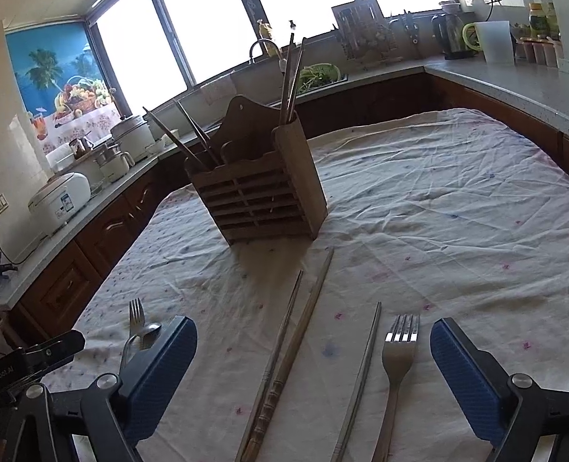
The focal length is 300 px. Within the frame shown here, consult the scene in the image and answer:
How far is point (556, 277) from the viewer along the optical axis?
16.1cm

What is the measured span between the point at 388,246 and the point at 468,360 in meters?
0.220

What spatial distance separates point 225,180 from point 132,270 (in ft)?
0.924

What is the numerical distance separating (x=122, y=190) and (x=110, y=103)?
131.1cm

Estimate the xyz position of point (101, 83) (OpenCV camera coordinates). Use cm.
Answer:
(-153.8, -119.9, 187.7)

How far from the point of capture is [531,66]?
0.559 metres

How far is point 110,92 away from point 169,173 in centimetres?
125.3

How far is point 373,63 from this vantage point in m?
1.370

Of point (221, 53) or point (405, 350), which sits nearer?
point (405, 350)

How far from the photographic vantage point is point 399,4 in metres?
1.366

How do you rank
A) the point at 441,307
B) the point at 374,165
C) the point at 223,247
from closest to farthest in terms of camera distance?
the point at 441,307, the point at 223,247, the point at 374,165

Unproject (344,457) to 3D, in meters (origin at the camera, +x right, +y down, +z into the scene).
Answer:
(0.033, 0.139, 0.139)

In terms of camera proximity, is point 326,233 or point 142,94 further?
point 142,94

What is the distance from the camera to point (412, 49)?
1.273m

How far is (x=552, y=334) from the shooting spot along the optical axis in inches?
5.20

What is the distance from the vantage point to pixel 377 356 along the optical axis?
194 millimetres

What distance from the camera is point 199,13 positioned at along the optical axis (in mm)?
1648

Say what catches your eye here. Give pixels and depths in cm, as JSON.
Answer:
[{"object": "kettle", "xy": [451, 32], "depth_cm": 92.2}, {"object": "single metal chopstick", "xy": [354, 410], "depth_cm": 16.5}, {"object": "wooden utensil holder", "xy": [260, 198], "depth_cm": 35.1}]
